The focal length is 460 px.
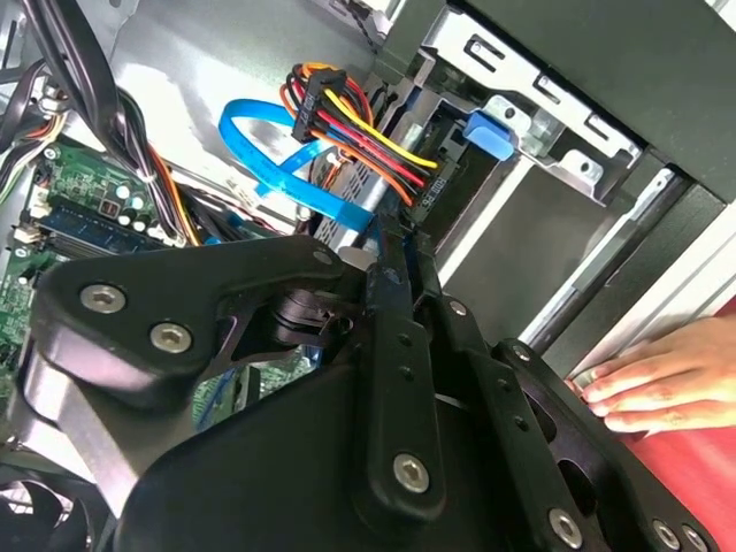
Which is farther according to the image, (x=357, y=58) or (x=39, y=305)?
(x=357, y=58)

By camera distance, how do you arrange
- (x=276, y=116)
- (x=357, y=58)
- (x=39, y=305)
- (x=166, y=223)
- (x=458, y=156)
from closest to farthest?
(x=39, y=305)
(x=458, y=156)
(x=276, y=116)
(x=166, y=223)
(x=357, y=58)

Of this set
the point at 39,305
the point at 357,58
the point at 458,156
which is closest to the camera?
the point at 39,305

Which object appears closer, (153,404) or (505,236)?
(153,404)

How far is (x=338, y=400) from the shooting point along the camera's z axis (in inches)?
3.20

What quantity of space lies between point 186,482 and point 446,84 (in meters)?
0.152

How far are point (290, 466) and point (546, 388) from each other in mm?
71

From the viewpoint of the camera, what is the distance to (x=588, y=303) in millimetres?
171

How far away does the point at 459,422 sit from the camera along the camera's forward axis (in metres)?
0.089

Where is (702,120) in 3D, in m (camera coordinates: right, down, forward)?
(0.106, -0.048, 0.142)

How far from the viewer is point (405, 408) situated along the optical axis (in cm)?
7.6

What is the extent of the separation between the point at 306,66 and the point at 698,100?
12.5 cm

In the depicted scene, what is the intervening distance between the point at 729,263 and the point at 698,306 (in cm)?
4.7

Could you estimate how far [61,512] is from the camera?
1.038 feet

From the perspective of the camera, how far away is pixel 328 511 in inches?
2.47

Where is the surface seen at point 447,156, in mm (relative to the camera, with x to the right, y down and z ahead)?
(27, -39, 154)

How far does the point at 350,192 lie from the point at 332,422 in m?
0.142

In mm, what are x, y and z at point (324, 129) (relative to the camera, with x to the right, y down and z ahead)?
(-14, -49, 155)

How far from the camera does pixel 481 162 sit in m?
0.161

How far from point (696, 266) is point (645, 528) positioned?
0.406 metres

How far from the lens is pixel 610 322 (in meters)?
0.176

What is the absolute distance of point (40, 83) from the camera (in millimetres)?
223

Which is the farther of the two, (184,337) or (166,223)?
(166,223)
